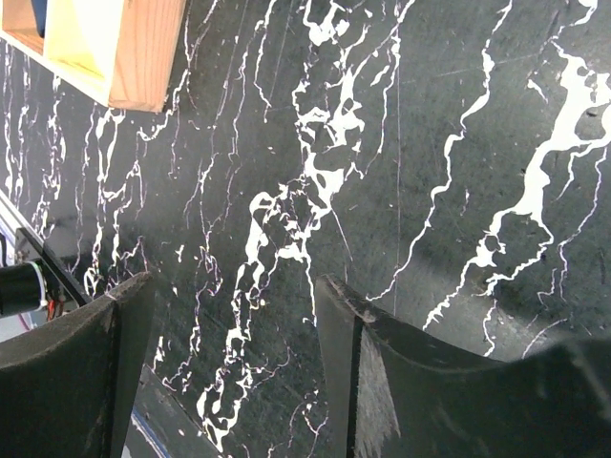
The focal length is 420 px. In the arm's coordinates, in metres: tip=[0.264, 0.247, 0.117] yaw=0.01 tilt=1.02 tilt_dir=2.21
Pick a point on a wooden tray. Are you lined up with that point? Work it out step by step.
Wooden tray: pixel (106, 48)
Where the gripper would land, going straight down: (370, 248)
Offset right in the image ≈ -0.188 m
Offset up in the image ≈ 0.135 m
Image right, in the arm's axes = (cos(yaw), sin(yaw)) = (cos(0.01), sin(0.01)) = (1.000, 0.010)
Image up, in the arm's axes = (-sin(yaw), cos(yaw)) = (-0.010, 1.000)
Move = offset right × image right + offset up × image up = -0.188 × (1.000, 0.010) + 0.135 × (-0.010, 1.000) = (-0.189, 0.133) m
Target = tip + move = (0.264, 0.247) + (-0.189, 0.133) = (0.075, 0.380) m
Distance to move = √((-0.189)² + 0.133²) = 0.231 m
Lined up (within 0.02 m)? 0.231 ≥ 0.02, so no
